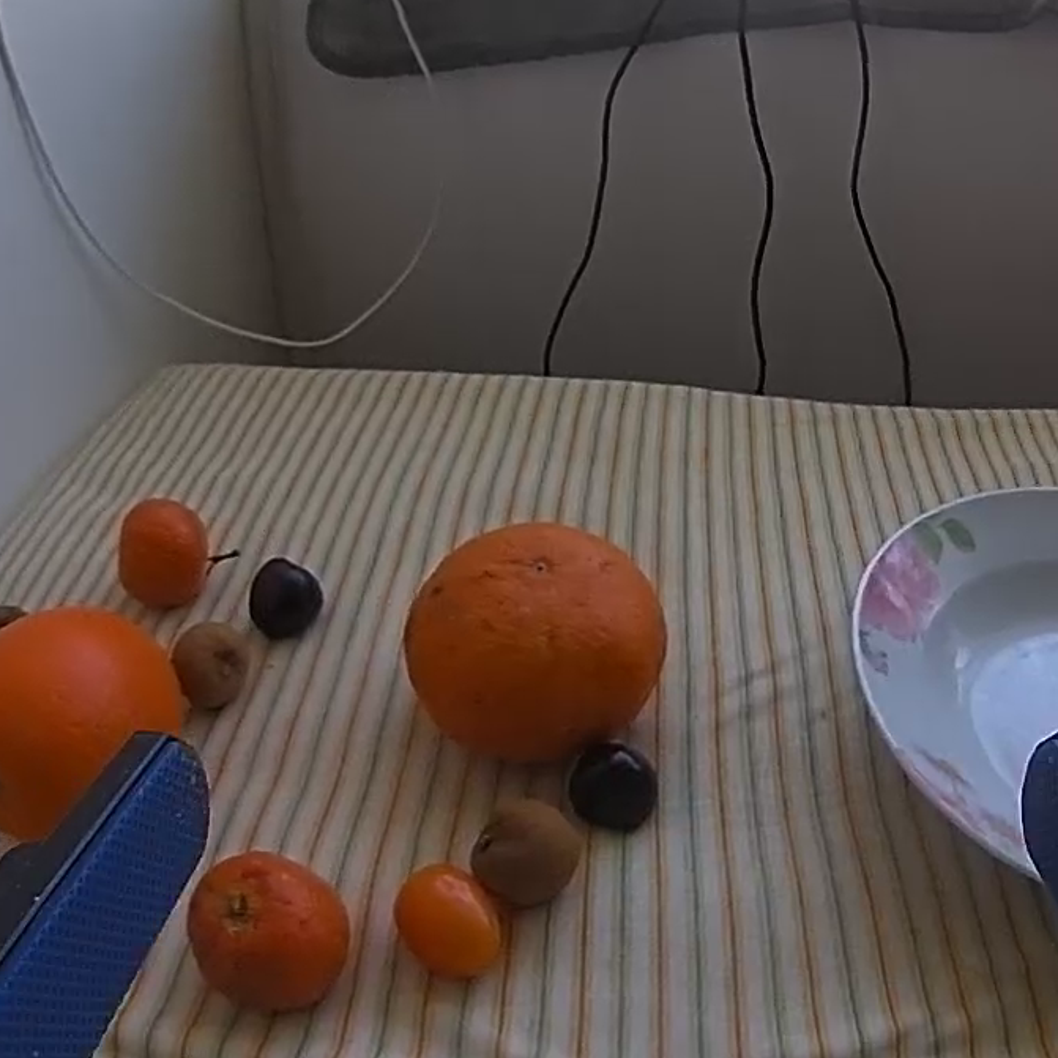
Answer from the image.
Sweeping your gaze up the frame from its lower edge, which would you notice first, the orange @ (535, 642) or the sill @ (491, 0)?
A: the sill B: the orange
B

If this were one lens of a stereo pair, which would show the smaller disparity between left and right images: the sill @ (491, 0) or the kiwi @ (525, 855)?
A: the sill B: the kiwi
A

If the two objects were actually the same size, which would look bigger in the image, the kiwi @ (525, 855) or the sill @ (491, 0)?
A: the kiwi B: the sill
A

